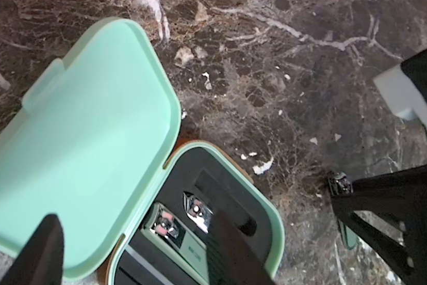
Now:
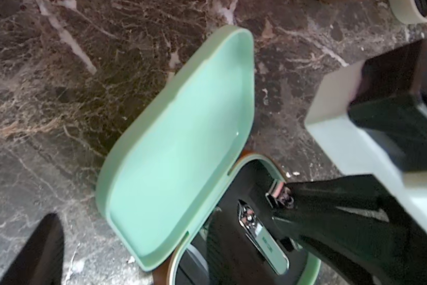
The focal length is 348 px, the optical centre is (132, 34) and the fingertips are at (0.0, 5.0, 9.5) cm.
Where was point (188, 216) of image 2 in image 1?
[123, 216]
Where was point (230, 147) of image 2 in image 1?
[163, 140]
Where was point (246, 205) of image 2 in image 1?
[192, 195]
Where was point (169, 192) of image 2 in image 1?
[94, 194]
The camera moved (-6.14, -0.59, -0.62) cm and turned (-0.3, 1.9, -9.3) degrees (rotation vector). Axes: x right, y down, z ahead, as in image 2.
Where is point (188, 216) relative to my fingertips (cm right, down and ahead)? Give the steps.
Match in image 1: (123, 216)
Lens distortion: small
Corrected for the turn = (123, 216) rotated by (0.3, -1.9, 9.3) degrees = (82, 209)
Disparity in x = 82 - 188 = -106 px
Pixels from centre = 82 - 132 = -50 px
Depth = (focal length × move right - pixels from centre × move ahead) / disparity = (348 × (-6.14) - (-50) × (-0.62)) / (-106) = (-2136.72 - 31) / (-106) = -2167.72 / (-106) = 20.5 cm
Right of the camera ≈ 3.3 cm
Down from the camera ≈ 10.1 cm
Offset = (right, down, depth) - fingertips = (3.3, 10.1, 20.5) - (0.0, 5.0, 9.5) = (3.3, 5.1, 11.0) cm
If I closed now, would that point be between the fingertips? no
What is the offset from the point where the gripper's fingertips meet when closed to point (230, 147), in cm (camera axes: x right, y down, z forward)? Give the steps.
Match in image 1: (163, 140)
Lens distortion: small
Corrected for the turn = (163, 140) rotated by (0.3, -1.9, 9.3) degrees = (134, 141)
Disparity in x = 134 - 230 = -96 px
Pixels from centre = 134 - 132 = 2 px
Depth = (focal length × move right - pixels from centre × move ahead) / disparity = (348 × (-6.14) - 2 × (-0.62)) / (-96) = (-2136.72 - (-1.24)) / (-96) = -2135.48 / (-96) = 22.2 cm
Right of the camera ≈ 6.3 cm
Down from the camera ≈ 6.8 cm
Offset = (right, down, depth) - fingertips = (6.3, 6.8, 22.2) - (0.0, 5.0, 9.5) = (6.3, 1.8, 12.7) cm
If I closed now, would that point be between the fingertips? no
